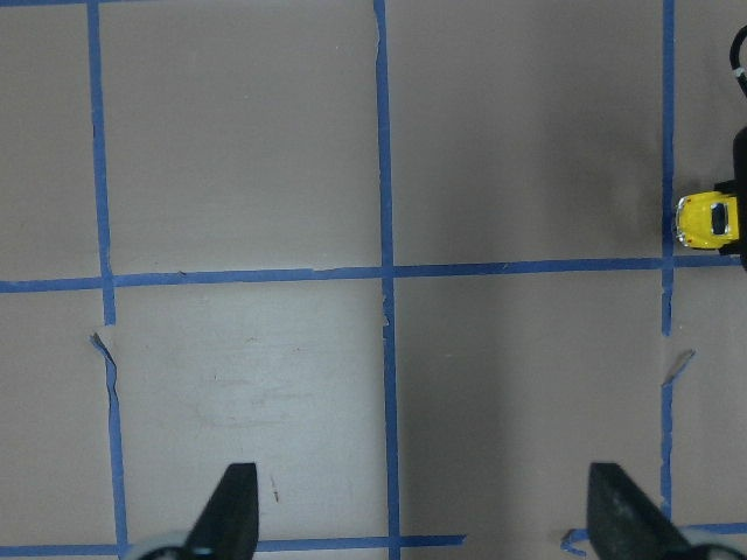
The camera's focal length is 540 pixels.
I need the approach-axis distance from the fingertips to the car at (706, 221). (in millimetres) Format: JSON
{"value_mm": 268}
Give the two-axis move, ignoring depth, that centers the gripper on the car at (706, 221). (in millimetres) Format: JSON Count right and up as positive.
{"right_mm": 245, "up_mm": 77}
